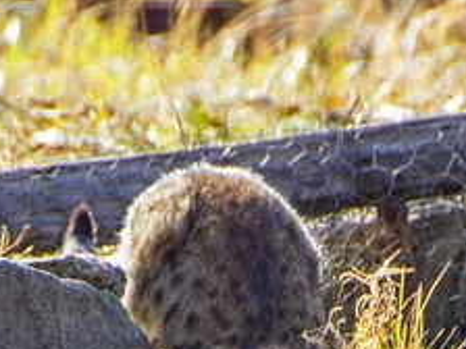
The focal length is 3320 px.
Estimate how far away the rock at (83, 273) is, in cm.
1136.7
